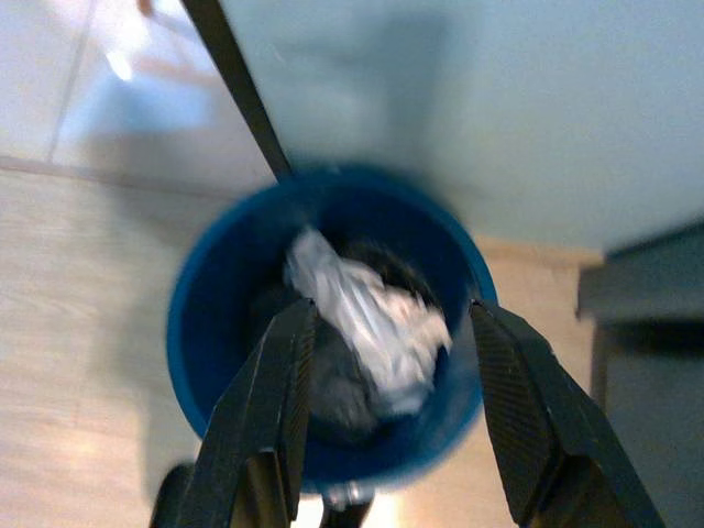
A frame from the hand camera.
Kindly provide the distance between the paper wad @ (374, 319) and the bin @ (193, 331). 188 mm
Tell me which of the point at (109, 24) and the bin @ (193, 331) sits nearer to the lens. the bin @ (193, 331)
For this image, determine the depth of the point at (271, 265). 567 mm
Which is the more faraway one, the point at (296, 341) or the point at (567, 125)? the point at (567, 125)
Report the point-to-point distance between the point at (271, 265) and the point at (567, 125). 380 mm
